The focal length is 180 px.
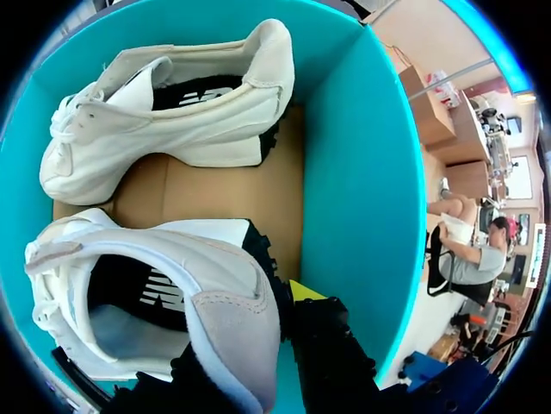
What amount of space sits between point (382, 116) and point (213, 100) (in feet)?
0.320

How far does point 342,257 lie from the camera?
0.121m

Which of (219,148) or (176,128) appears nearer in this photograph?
(176,128)

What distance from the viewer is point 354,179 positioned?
113 mm

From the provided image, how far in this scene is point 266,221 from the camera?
18.3 cm

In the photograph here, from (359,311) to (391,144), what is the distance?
0.102 meters

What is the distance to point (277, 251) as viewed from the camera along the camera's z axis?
0.605ft

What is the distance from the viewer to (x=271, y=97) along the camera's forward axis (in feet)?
0.318

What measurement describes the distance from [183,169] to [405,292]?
200mm

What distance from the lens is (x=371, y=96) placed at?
88 millimetres

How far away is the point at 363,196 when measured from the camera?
4.08 inches

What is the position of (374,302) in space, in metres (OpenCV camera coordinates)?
(0.058, 0.052, 0.083)

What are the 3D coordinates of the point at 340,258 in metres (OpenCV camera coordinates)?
(0.048, 0.034, 0.122)

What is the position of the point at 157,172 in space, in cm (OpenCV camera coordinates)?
(-11.9, -3.9, 15.5)

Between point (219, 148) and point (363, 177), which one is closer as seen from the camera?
point (363, 177)

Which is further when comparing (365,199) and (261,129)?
(261,129)

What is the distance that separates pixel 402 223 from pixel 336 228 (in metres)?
0.061

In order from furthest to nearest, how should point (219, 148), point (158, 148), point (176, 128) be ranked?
point (219, 148), point (158, 148), point (176, 128)

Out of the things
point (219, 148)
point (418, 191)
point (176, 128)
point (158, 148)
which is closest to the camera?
point (418, 191)

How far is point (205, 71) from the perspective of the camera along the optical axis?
0.113 m

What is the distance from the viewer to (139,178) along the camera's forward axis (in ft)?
0.491

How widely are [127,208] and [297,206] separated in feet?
0.602

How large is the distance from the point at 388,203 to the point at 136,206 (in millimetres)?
213
